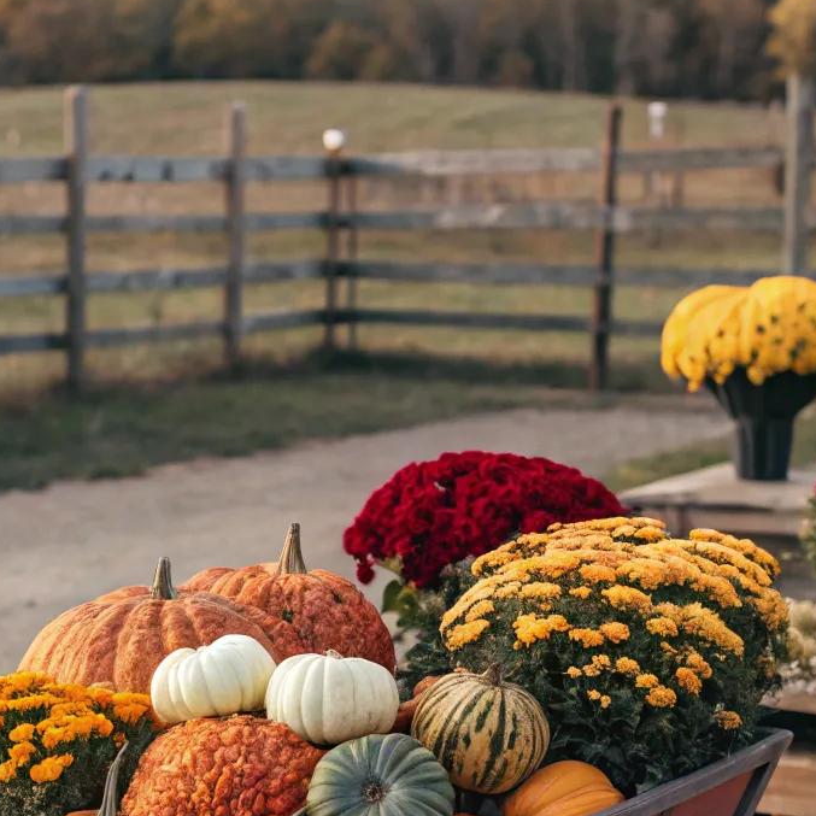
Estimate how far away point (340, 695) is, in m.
3.41
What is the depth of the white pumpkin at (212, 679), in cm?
355.1
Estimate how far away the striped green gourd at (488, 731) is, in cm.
346.7
